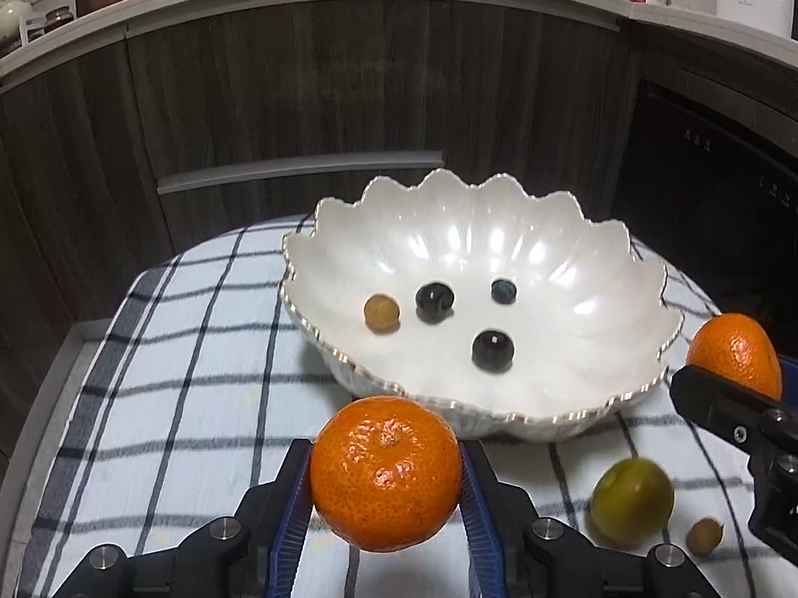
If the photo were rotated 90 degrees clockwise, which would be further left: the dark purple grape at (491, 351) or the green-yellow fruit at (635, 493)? The green-yellow fruit
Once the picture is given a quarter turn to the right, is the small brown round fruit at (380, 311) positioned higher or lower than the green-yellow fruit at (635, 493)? Higher
